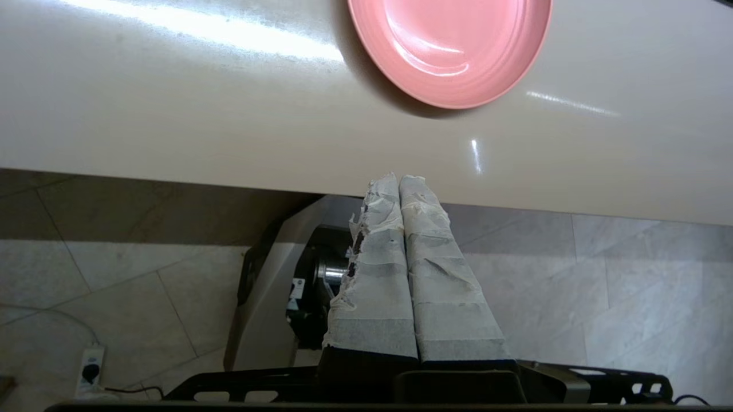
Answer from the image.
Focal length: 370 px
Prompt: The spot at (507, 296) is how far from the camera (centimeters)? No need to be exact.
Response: 149 cm from the camera.

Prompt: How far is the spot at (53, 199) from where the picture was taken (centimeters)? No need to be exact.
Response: Estimated at 100 cm.

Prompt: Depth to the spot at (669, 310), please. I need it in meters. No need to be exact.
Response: Close to 1.87 m.

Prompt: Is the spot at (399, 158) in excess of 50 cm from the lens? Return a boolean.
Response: false

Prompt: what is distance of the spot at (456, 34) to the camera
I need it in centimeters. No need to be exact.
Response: The spot at (456, 34) sits about 34 cm away.

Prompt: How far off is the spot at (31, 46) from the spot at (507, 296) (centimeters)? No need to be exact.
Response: About 154 cm.

